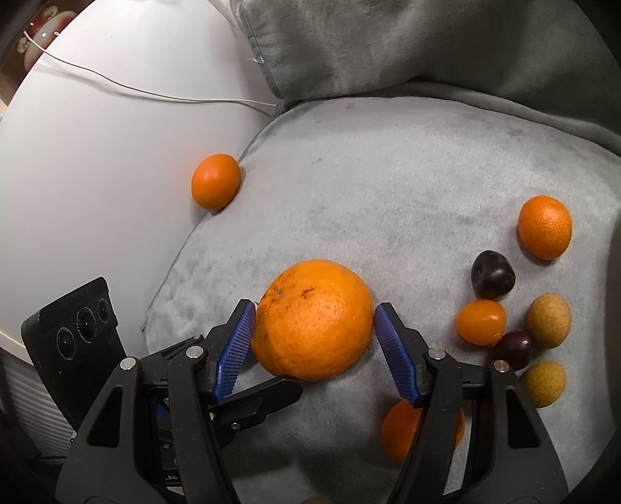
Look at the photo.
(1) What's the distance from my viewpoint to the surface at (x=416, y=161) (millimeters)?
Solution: 169 mm
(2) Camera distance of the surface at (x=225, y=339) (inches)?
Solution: 3.2 in
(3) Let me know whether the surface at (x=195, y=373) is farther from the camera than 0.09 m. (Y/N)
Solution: N
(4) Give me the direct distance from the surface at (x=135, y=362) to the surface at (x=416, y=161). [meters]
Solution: 0.212 m
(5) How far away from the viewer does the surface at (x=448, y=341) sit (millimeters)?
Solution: 106 mm
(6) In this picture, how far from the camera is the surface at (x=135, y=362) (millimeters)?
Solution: 60 mm
